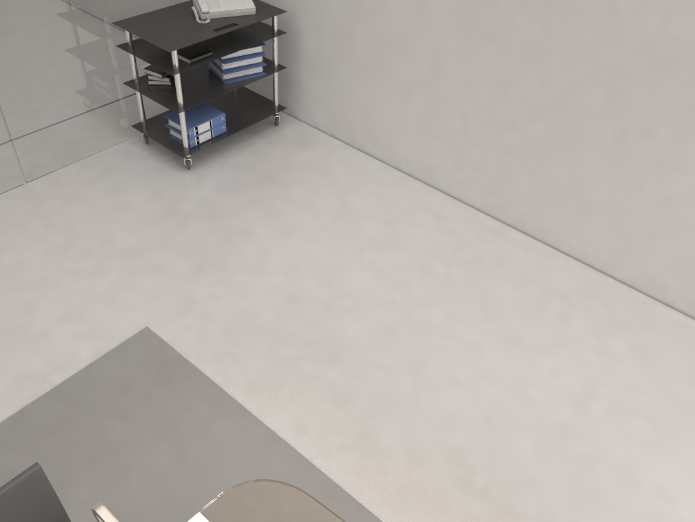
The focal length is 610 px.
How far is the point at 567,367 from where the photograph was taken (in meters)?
3.12

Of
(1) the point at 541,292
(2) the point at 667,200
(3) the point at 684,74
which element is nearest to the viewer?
(3) the point at 684,74

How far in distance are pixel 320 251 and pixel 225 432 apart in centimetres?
130

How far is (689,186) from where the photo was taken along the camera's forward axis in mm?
3109

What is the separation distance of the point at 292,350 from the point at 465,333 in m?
0.92

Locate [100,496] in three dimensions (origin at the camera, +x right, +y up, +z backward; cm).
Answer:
(-99, -94, -245)

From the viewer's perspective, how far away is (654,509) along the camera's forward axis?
101 inches

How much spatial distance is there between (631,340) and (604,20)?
1.65 metres

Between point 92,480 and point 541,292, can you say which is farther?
point 541,292

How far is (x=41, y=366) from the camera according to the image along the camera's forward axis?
2901 mm

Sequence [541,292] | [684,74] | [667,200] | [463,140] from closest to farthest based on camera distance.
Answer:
[684,74] < [667,200] < [541,292] < [463,140]

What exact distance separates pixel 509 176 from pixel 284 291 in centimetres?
157

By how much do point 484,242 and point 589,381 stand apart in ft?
3.63

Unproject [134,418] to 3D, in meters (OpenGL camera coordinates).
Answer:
(-0.95, -0.70, -2.72)

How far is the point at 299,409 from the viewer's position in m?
2.83

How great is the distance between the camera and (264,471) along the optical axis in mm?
2582

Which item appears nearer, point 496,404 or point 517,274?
point 496,404

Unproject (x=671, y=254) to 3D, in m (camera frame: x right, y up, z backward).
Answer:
(1.78, 0.04, -3.35)

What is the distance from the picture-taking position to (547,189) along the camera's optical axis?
3.65 metres

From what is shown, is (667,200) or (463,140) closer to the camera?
(667,200)

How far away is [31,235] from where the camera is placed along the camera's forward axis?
358 centimetres

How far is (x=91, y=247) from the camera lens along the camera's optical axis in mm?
3536

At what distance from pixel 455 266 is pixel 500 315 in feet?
1.41
